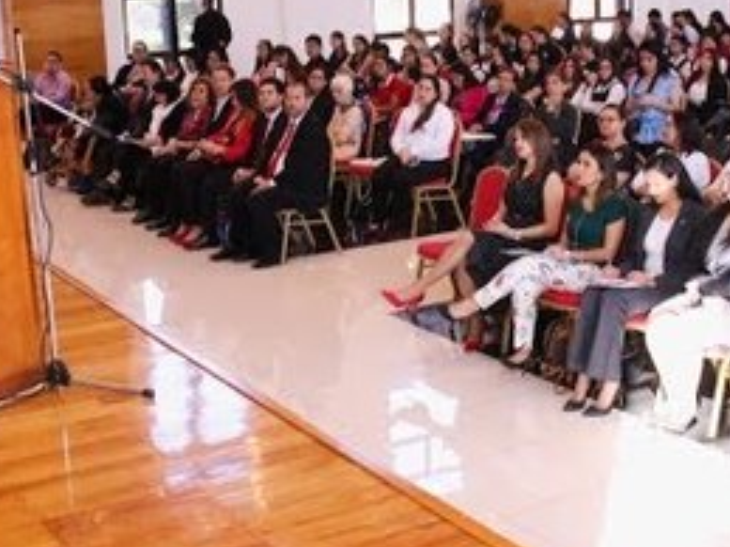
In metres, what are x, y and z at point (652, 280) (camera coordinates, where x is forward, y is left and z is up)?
(5.71, -1.16, -0.03)

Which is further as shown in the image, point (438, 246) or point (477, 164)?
point (477, 164)

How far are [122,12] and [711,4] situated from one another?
25.4ft

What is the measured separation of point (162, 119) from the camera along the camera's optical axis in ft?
33.4

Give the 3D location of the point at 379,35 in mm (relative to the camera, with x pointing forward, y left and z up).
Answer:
(15807, -158, 2639)

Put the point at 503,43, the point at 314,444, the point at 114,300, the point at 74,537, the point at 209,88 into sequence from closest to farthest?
the point at 74,537, the point at 314,444, the point at 114,300, the point at 209,88, the point at 503,43

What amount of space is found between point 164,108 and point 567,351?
17.2ft

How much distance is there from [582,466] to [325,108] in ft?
14.8

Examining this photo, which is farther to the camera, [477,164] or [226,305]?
[477,164]

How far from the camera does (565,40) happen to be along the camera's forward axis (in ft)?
46.1

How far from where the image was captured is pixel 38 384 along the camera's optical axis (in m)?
5.19

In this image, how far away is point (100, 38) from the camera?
1403 cm

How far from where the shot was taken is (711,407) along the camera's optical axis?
5.56 meters

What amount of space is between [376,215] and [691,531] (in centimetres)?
511

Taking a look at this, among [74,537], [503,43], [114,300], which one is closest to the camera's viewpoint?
[74,537]

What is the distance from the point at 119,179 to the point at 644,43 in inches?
196

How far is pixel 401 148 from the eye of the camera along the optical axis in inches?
367

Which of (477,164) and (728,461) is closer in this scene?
(728,461)

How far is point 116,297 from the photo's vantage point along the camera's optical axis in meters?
7.46

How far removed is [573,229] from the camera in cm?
621

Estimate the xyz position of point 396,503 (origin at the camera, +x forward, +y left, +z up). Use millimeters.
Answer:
(4228, -93, -675)

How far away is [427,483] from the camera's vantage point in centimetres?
494

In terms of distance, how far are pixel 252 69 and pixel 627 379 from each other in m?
9.69
